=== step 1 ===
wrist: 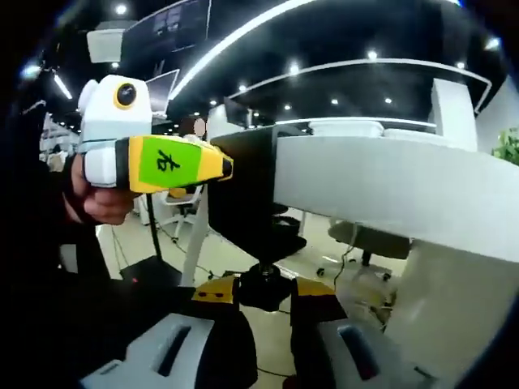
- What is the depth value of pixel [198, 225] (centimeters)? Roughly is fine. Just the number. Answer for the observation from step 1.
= 64
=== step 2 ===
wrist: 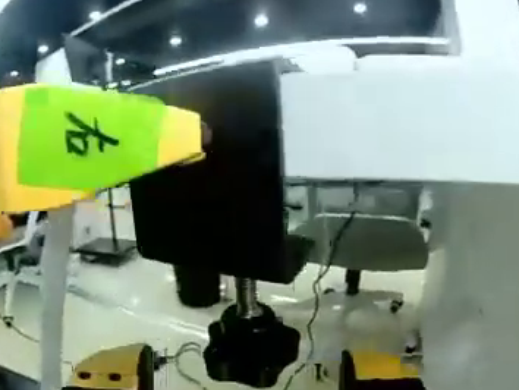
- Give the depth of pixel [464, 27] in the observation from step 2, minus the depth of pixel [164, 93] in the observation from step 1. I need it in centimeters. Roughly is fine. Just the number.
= 158
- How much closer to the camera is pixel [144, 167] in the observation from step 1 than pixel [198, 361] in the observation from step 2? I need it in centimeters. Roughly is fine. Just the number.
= 92
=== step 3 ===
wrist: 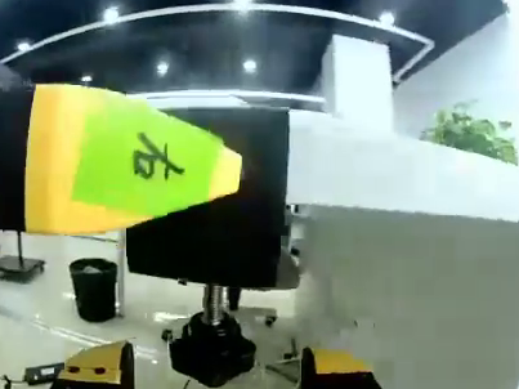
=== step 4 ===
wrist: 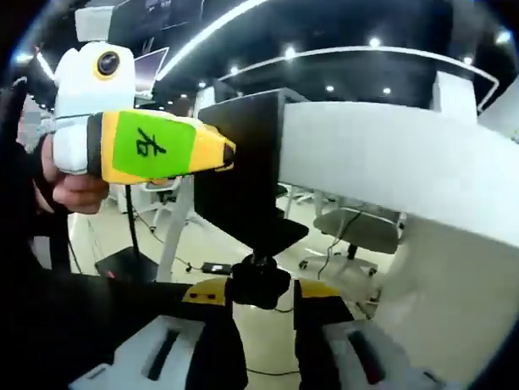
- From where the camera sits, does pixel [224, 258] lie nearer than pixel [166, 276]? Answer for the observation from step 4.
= Nope.
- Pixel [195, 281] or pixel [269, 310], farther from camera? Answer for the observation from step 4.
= pixel [195, 281]
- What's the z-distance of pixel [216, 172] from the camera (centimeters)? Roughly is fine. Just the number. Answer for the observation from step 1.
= 6
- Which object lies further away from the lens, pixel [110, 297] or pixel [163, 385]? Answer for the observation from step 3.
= pixel [110, 297]
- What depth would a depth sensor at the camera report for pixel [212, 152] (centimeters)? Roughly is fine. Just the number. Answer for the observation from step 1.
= 6
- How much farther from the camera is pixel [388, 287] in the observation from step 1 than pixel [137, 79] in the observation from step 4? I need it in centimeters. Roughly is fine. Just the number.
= 35
